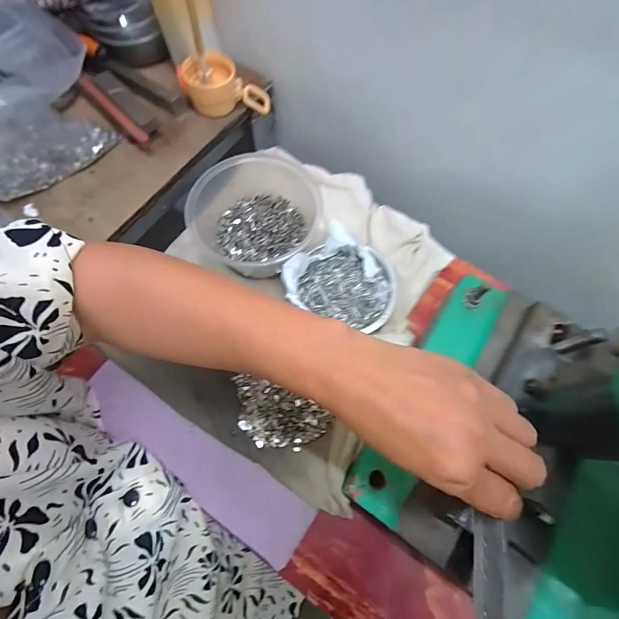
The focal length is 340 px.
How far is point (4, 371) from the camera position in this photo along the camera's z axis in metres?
0.184

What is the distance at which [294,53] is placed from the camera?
54.9cm

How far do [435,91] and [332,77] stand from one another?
0.260 metres

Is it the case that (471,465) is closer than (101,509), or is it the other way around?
(471,465)

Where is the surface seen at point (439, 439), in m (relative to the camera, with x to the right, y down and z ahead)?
(0.064, 0.062, 0.166)

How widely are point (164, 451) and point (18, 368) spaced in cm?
20.7

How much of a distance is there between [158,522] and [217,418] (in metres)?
0.100

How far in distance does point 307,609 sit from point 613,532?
0.395 m

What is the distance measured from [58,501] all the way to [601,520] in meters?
0.403

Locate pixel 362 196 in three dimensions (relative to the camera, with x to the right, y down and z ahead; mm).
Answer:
(73, -155, 459)

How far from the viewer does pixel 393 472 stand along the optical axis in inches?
11.98

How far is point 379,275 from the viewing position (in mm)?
409

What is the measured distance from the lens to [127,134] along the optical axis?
424 mm

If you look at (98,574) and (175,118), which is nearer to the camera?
(98,574)

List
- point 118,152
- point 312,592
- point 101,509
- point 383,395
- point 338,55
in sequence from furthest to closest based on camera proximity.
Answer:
1. point 338,55
2. point 118,152
3. point 312,592
4. point 101,509
5. point 383,395

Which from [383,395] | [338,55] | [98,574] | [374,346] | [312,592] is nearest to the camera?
[383,395]

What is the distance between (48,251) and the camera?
19.9cm

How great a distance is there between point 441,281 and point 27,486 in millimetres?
418

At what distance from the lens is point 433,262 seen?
1.376 feet

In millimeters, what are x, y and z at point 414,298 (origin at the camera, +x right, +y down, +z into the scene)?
(126, -14, 407)

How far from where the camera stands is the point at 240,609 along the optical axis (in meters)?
0.388

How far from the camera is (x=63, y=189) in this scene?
0.408m

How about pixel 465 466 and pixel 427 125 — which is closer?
pixel 465 466
